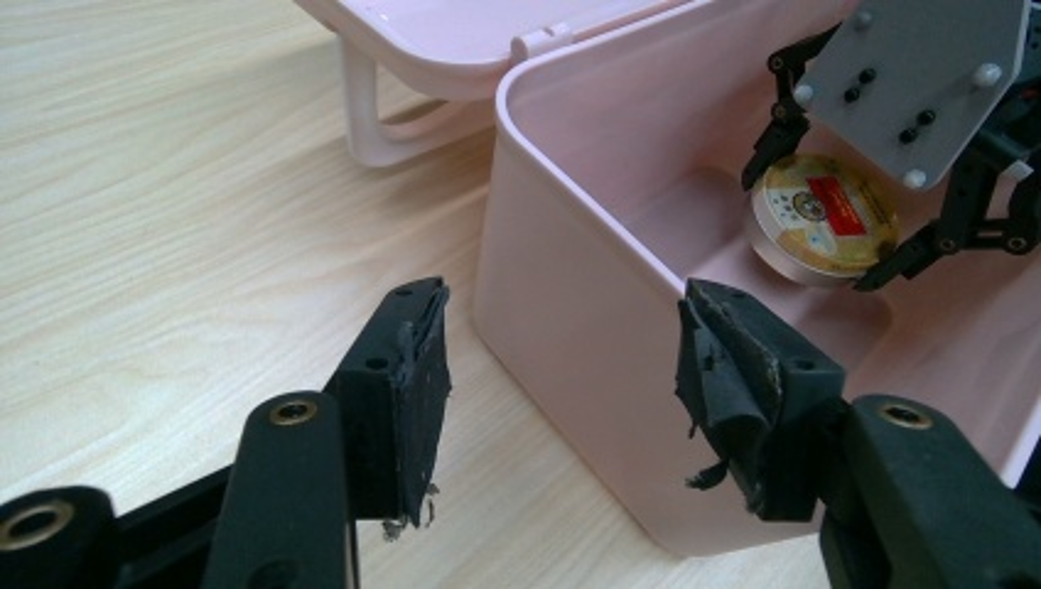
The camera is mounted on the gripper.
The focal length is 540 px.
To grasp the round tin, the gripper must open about 7 centimeters.
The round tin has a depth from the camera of 25 centimeters.
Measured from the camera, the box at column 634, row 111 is 23 centimeters away.
